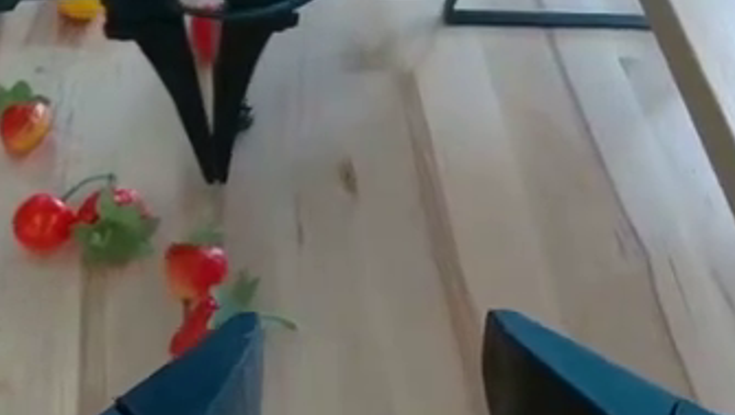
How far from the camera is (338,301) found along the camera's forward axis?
0.321 meters

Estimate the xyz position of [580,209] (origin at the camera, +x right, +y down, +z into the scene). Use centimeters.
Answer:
(10.9, 0.2, 37.7)

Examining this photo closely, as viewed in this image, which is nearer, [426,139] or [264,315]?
[264,315]

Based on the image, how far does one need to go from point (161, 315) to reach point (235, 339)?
0.222 meters

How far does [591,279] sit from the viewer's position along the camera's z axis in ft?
1.170

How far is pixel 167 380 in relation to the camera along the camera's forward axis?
3.10 inches

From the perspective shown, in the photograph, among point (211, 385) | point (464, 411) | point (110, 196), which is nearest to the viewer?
point (211, 385)

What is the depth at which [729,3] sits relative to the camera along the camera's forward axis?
0.816 ft

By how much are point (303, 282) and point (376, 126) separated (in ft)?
0.325

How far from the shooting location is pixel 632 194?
390 mm

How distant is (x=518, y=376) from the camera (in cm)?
9.5

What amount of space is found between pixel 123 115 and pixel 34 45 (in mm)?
64

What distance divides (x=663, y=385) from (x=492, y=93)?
0.175m

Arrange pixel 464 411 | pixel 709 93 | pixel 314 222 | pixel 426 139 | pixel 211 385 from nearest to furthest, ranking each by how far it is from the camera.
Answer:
pixel 211 385
pixel 709 93
pixel 464 411
pixel 314 222
pixel 426 139

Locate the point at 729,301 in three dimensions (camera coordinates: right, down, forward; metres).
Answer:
(0.180, 0.048, 0.367)

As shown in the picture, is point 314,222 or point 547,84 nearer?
point 314,222

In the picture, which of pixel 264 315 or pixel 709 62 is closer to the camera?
pixel 709 62

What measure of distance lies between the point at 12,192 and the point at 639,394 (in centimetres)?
30.5

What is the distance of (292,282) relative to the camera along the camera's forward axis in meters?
0.322

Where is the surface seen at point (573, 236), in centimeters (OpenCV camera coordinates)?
(10.3, 1.5, 36.8)

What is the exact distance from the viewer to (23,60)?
1.155ft

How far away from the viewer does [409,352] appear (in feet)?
1.038

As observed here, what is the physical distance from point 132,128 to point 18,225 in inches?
3.06
